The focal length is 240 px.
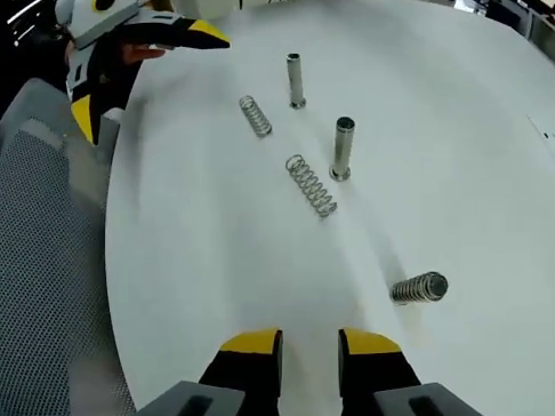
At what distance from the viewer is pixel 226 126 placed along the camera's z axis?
0.229 metres

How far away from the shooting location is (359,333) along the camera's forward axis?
0.299 ft

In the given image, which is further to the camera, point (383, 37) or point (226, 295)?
point (383, 37)

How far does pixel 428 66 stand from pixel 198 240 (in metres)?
0.353

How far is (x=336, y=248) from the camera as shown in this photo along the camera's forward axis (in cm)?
16.3

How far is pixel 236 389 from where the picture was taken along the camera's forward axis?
6.3 cm

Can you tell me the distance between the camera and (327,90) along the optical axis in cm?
23.3

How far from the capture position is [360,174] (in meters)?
0.184

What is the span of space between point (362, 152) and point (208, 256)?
151mm

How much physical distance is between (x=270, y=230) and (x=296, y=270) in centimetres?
3.5

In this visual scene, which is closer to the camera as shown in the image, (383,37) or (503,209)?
(503,209)

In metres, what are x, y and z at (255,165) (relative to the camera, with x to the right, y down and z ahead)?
(-0.019, -0.036, 0.203)

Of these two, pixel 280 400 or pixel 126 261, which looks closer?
pixel 280 400

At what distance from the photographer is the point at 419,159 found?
18.3 centimetres

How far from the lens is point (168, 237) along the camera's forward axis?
0.614 ft

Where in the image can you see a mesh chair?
[42,277]

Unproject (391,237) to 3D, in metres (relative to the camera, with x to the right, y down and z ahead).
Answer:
(0.082, 0.020, 0.160)

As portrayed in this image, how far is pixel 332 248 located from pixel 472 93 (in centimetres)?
29.2
